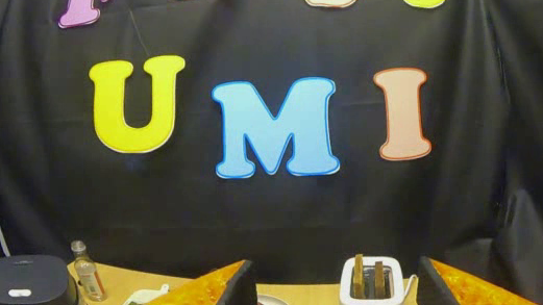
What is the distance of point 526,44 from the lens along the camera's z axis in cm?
74.8

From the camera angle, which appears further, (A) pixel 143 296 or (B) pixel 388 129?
(B) pixel 388 129

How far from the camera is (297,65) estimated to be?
3.137 feet

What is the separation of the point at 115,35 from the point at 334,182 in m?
0.89

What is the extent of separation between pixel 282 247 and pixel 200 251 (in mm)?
259

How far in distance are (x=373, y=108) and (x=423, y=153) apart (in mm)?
227

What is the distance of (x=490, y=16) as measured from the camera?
0.91 m

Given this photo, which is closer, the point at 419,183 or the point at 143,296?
the point at 143,296

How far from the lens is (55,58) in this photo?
98.0cm

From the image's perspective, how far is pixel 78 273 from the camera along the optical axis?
736 millimetres

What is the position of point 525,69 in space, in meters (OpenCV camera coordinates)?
(0.768, -0.283, 0.777)

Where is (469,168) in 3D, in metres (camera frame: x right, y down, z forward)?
(0.626, 0.068, 0.937)

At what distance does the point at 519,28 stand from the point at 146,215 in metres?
1.36

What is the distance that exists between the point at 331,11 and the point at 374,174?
0.59 meters

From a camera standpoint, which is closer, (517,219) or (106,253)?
(517,219)

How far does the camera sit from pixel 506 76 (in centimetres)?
88.5

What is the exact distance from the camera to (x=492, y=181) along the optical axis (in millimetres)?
912

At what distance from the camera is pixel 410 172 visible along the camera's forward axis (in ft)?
3.16

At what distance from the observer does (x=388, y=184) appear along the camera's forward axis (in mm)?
967

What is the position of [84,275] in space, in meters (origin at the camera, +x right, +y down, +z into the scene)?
(-0.517, 0.375, 0.737)

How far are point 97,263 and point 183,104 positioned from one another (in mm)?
718
